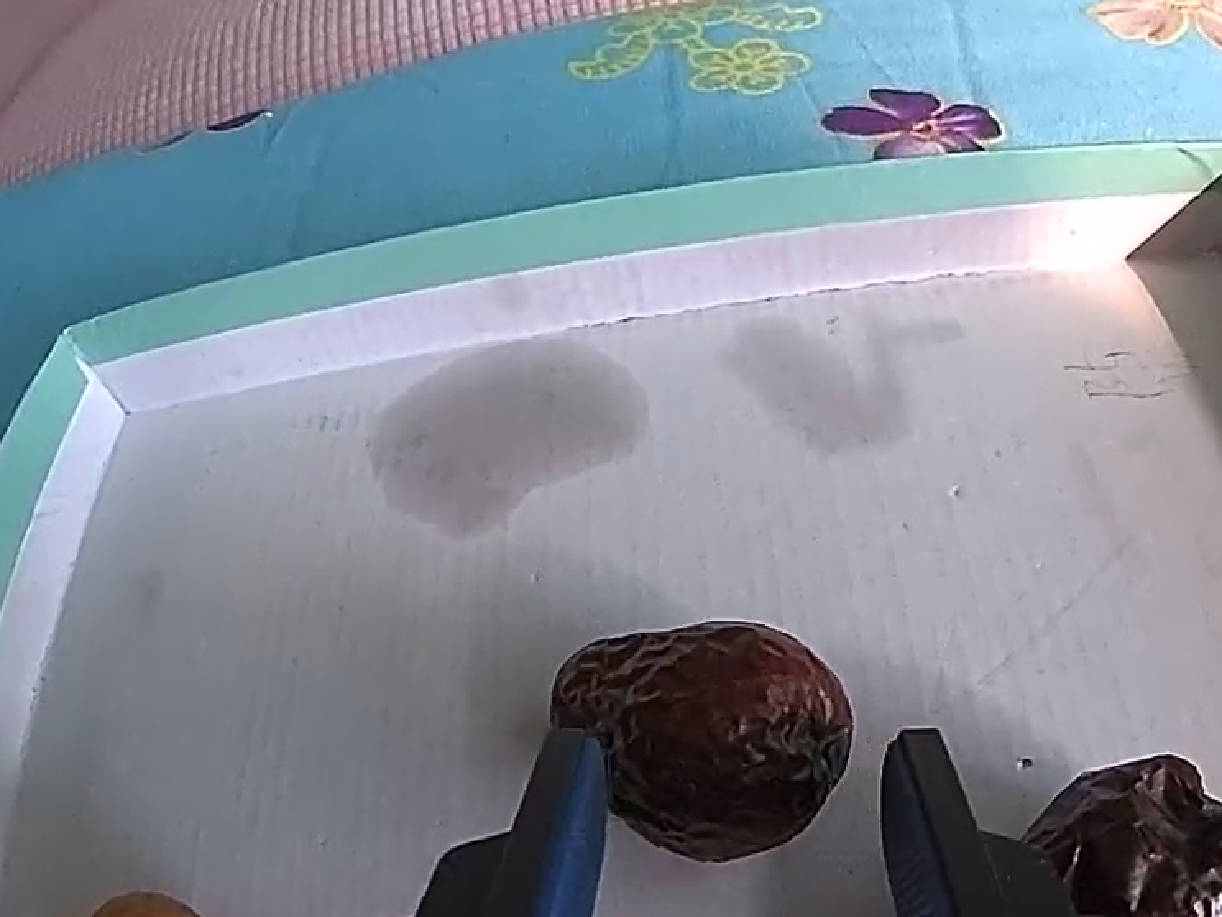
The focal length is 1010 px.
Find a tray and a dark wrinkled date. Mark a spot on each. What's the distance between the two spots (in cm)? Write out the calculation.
Tray: pixel (1045, 442), depth ≈ 19.1 cm
Dark wrinkled date: pixel (725, 732), depth ≈ 12.7 cm
Gap across the image ≈ 7.4 cm
Depth gap = 19.1 - 12.7 = 6.4 cm
Straight-line distance = √(gap across the image² + depth gap²) = √(7.4² + 6.4²) = 9.8 cm
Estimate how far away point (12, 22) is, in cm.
54.7
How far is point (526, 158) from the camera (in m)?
0.271
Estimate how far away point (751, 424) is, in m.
0.201
